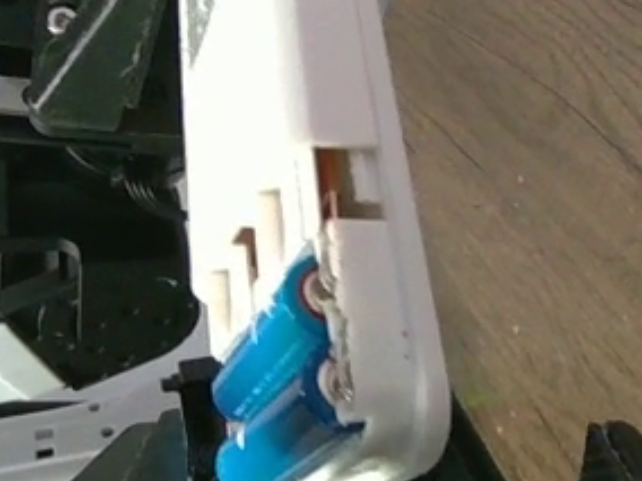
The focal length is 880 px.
1. please estimate depth for pixel (493, 1)
Measure in centimeters. Format: JSON
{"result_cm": 50.6}
2. Which object lies further away from the lens, the batteries located at (279, 385) or pixel (634, 470)? Format: JSON
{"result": "batteries located at (279, 385)"}
3. Find the real distance, not the image one, between pixel (270, 324) and the remote located at (299, 66). Measure in centimeters. Format: JSON
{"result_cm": 3.2}
4. How much distance separates the camera from pixel (215, 150), in centimeters? Format: JSON
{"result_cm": 13.4}
5. What distance is pixel (557, 147) from the camera at, in centimeters? Format: JSON
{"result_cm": 44.1}
6. Quick sanity check: the remote located at (299, 66) more than 20 centimeters out from the camera? Format: JSON
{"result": false}
7. Work out how far pixel (374, 156) is from the camera's viewpoint. Measure in centimeters. Format: JSON
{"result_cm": 10.6}
